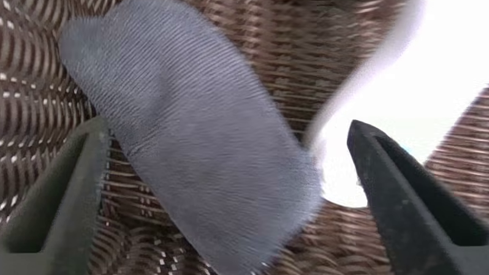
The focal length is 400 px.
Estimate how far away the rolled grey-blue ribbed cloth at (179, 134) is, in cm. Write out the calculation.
True size ~ 7.8 cm
Edge pixels: (133, 168), (257, 79)
Size in the image = sqrt((257 - 133)**2 + (168 - 79)**2) = 153 px
Depth = focal length * true size / size in the image = 400 * 7.8 / 153 = 20.4 cm
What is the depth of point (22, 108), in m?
0.14
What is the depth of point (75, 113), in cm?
18.5
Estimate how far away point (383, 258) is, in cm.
20.7
